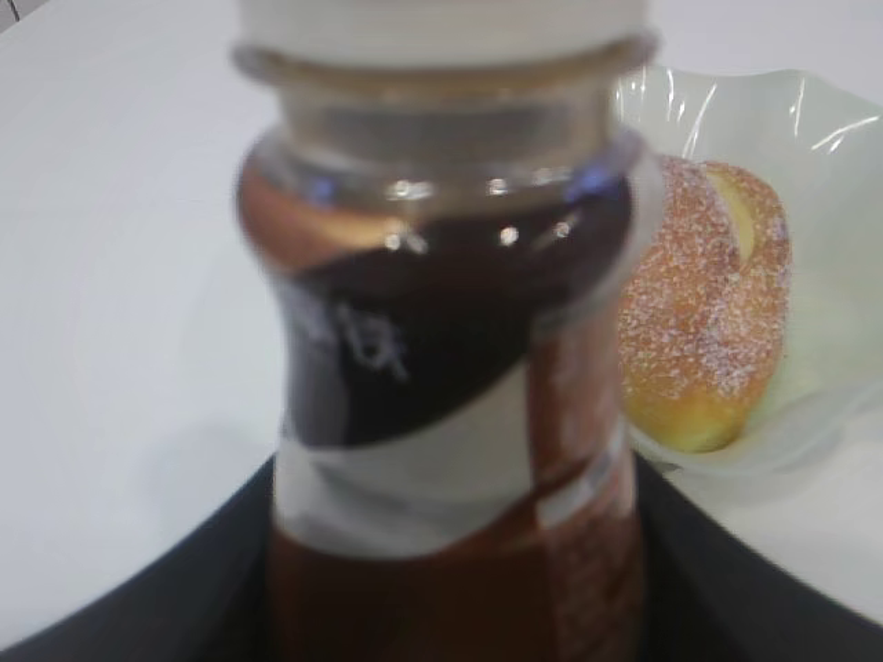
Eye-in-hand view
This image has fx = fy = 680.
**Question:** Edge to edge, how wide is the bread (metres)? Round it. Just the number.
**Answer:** 0.04

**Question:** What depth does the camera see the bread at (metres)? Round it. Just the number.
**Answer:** 0.18

